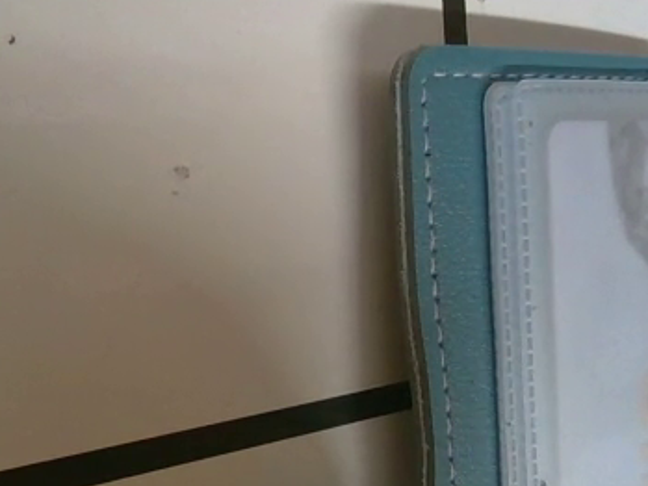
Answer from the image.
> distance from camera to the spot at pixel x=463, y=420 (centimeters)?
9.5 centimeters
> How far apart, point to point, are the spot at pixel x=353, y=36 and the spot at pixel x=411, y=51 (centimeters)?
0.9 centimeters
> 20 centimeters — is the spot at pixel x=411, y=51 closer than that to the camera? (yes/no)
yes
